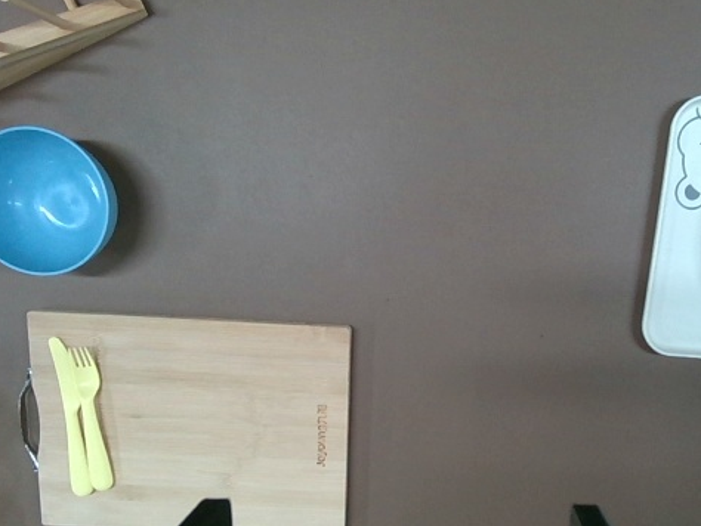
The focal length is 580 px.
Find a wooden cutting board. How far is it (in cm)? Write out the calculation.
Location: (218, 408)
Endpoints: (38, 418), (347, 433)
Size in the image = sqrt((347 - 38)^2 + (433 - 418)^2) = 309 px
Actual size ≈ 32.7 cm
Depth = focal length * actual size / size in the image = 580 * 32.7 / 309 = 61.4 cm
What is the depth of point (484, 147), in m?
0.577
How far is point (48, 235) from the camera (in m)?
0.561
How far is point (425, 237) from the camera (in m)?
0.591
